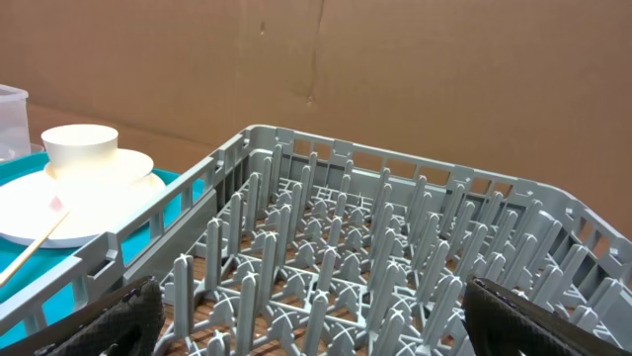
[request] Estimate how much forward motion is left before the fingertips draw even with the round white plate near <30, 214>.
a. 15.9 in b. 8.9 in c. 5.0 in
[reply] b
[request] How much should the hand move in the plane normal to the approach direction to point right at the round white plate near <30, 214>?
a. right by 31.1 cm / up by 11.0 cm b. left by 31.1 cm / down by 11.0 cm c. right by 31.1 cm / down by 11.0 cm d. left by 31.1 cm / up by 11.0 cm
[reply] b
